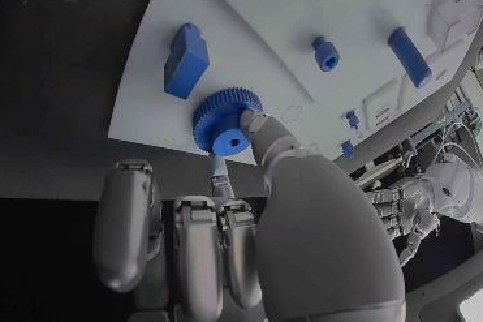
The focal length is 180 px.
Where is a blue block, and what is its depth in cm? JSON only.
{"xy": [185, 59], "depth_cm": 6.0}
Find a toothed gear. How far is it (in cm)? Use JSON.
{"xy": [227, 119], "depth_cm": 12.2}
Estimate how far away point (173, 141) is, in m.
0.137
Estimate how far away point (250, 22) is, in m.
0.069
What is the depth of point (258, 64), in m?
0.106
